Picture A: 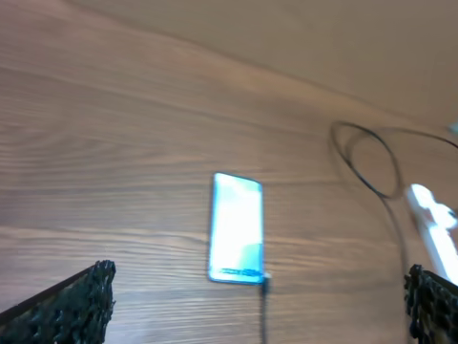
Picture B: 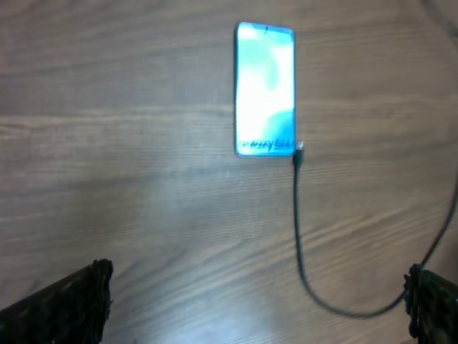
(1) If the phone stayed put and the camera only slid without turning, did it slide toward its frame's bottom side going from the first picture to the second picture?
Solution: Yes
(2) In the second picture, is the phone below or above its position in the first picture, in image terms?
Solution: Above
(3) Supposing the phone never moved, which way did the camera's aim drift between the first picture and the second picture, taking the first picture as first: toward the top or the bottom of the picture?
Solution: The bottom
